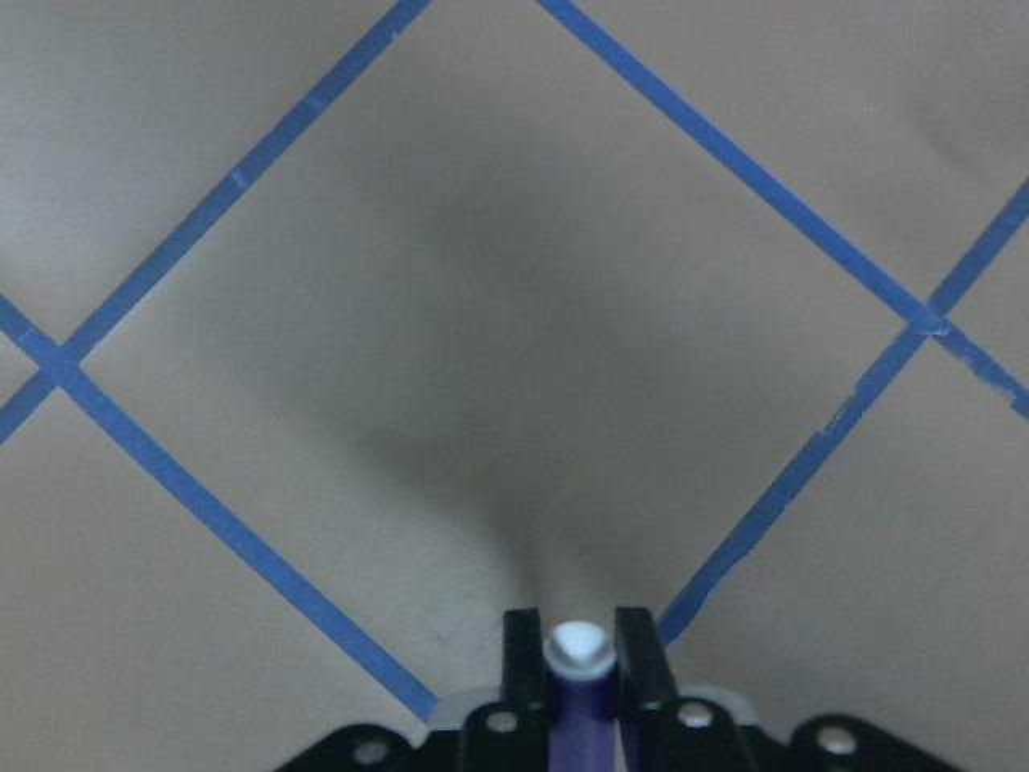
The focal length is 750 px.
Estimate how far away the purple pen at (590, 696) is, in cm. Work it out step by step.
Physical span ≈ 1.1 cm
Opposite edges: (550, 696), (614, 696)
Span in pixels = 614 - 550 = 64 px
Distance from the camera = focal length × physical span / span in pixels = 750 × 1.1 / 64 = 12.9 cm
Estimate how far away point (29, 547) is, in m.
0.278
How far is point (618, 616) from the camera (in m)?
0.150
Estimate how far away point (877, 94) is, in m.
0.306
